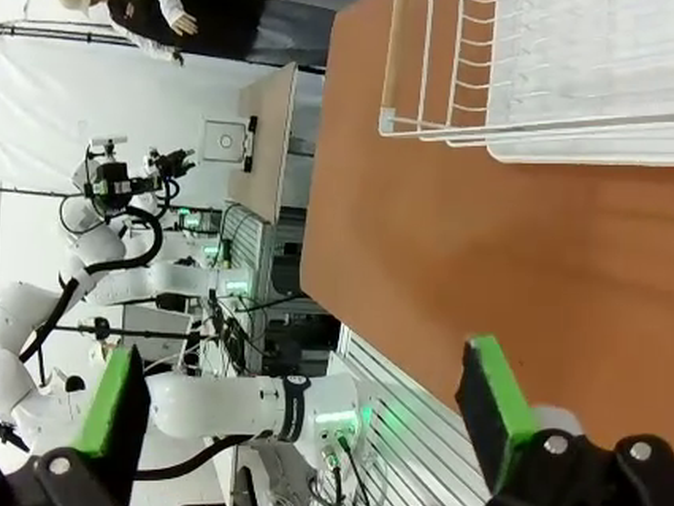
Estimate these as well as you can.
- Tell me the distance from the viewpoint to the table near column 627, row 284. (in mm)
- It's roughly 427 millimetres from the lens.
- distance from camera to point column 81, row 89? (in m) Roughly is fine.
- About 3.04 metres.
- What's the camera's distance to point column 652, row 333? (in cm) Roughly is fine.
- I'd say 40 centimetres.
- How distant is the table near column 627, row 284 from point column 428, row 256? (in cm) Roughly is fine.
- It comes to 33 centimetres.
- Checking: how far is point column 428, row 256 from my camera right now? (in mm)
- The depth is 737 millimetres.
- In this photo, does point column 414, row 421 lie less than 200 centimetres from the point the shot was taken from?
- yes
